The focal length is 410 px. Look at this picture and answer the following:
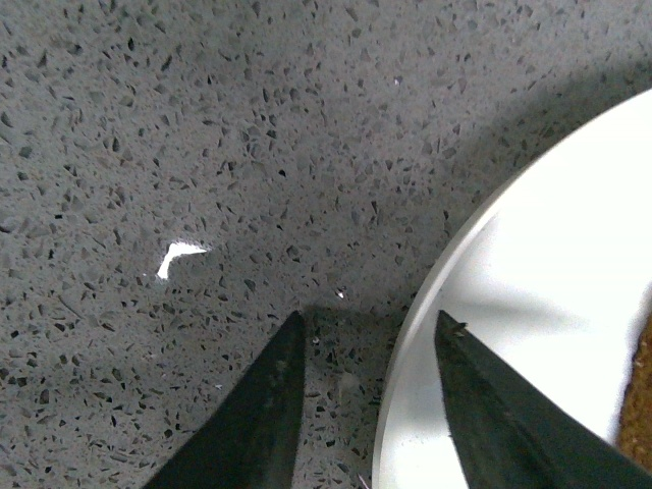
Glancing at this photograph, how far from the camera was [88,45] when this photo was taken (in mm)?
83

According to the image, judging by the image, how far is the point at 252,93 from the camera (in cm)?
8.9

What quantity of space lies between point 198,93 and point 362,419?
0.289 feet

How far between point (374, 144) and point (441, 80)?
0.073 feet

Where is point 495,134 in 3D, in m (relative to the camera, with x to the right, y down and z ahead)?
(0.042, -0.029, 0.100)

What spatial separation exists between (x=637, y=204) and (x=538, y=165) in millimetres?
43

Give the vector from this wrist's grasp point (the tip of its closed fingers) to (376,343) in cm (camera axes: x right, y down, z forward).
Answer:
(0.3, 0.5, 0.1)

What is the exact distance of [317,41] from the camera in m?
0.090

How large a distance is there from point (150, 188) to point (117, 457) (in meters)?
0.065

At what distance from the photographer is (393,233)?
0.099 m

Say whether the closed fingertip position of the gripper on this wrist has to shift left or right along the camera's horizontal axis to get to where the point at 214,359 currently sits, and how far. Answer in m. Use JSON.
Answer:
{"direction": "left", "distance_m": 0.037}

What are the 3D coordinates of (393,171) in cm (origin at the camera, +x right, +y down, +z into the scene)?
(1.6, -1.9, 9.7)

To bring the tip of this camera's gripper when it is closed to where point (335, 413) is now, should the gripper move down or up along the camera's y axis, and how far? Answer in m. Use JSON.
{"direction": "down", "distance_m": 0.023}

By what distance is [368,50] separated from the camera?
0.092 meters

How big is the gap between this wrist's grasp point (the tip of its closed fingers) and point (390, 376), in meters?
0.015

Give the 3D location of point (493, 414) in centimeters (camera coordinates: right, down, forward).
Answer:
(3.0, 2.9, 7.2)

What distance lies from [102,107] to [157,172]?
0.017 meters

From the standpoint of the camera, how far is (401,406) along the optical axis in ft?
0.332

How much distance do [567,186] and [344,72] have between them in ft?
0.201

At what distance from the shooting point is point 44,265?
0.287 feet

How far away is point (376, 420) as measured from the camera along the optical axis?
0.106 meters

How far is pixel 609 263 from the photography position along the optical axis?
10.8 cm
